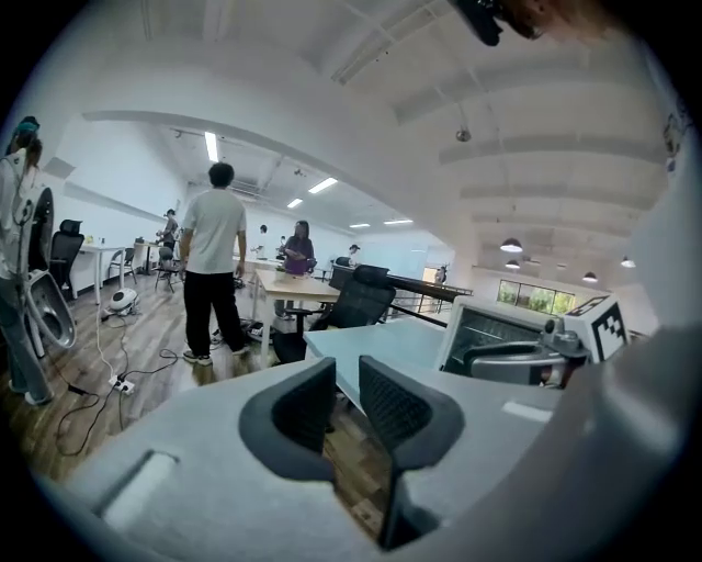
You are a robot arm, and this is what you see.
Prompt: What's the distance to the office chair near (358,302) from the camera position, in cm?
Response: 133.3 cm

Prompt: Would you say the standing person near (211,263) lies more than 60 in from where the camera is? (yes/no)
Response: no

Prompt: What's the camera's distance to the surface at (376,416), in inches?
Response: 3.2 in

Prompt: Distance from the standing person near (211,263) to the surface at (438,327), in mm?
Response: 1718 mm

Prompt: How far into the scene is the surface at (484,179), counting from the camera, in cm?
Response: 262.9 cm

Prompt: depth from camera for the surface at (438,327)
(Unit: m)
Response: 1.000 m

